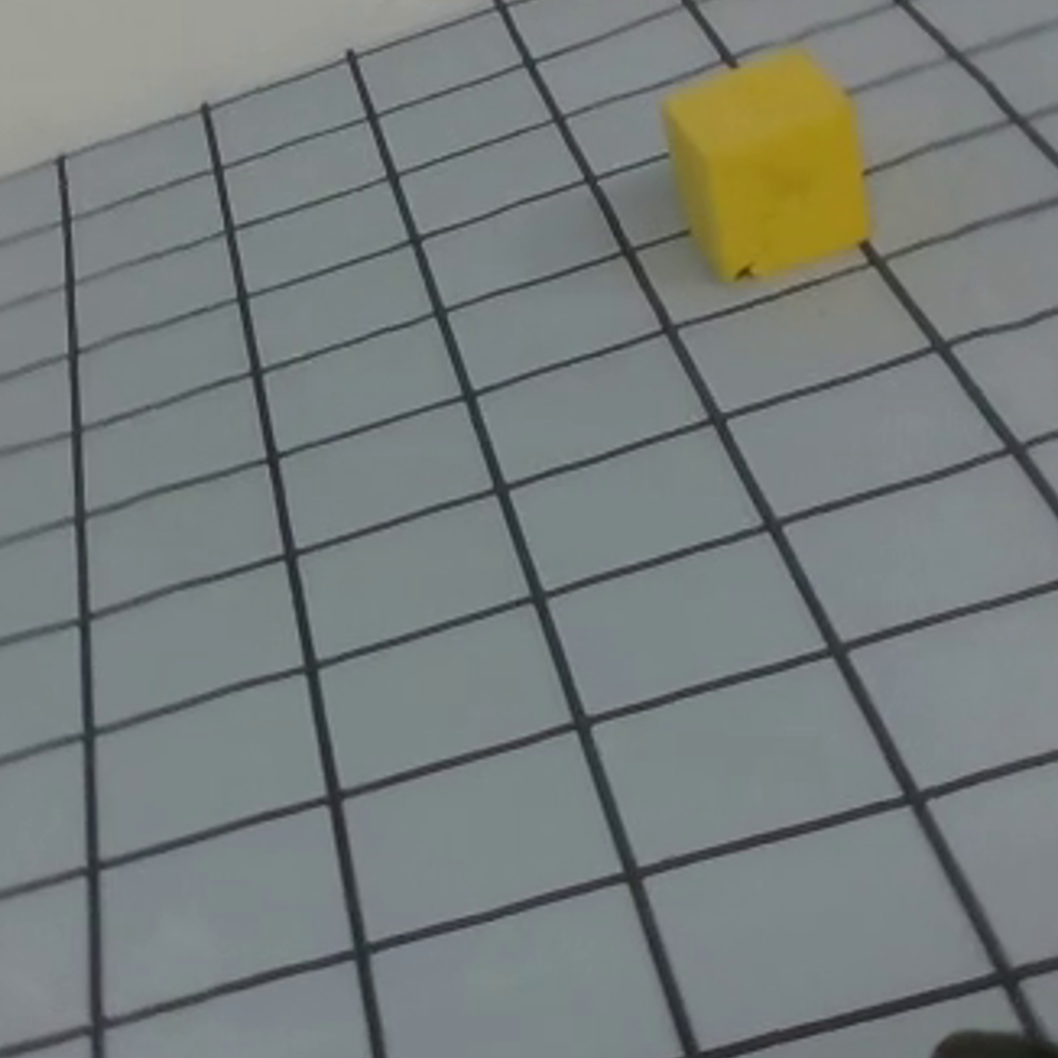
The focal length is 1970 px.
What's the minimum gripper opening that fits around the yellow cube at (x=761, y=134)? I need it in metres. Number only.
0.042
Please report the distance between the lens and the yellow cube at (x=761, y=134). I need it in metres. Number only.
0.454
